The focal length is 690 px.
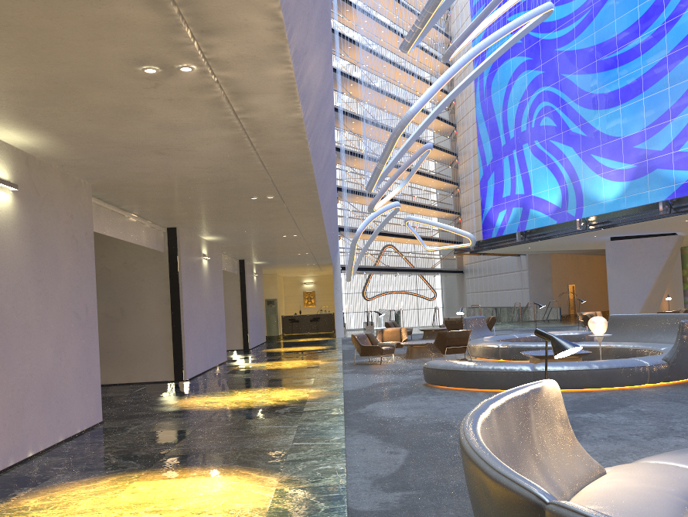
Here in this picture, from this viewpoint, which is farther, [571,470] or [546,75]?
[546,75]

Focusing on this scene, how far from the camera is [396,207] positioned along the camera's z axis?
33.9m

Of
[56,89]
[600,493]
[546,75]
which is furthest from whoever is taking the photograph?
[546,75]

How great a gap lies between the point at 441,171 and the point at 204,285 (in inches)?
1679

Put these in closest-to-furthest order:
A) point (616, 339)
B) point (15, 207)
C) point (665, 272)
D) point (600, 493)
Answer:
point (600, 493)
point (15, 207)
point (616, 339)
point (665, 272)

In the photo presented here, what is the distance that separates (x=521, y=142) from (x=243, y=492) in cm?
3428

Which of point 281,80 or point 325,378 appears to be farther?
point 325,378

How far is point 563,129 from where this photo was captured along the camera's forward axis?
33.6 m

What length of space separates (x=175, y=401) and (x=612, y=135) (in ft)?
81.7

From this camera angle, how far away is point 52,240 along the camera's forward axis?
853cm

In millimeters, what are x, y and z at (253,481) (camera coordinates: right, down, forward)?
(-796, 1964, 5971)

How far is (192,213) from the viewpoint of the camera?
13517 mm

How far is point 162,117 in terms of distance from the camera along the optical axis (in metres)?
6.89

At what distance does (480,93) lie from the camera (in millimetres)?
41386

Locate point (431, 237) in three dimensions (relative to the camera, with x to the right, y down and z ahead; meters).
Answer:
(7.08, -1.63, 55.27)

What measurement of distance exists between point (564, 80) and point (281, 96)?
3017cm

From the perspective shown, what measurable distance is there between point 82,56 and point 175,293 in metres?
10.5

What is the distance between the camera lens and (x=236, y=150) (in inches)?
333

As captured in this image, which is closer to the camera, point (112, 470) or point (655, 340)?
point (112, 470)

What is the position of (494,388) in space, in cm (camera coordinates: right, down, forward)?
(238, 205, 1072)

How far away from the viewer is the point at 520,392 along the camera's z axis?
3.73 metres

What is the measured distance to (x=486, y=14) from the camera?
70.2 ft

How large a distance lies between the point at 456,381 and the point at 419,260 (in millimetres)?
42377
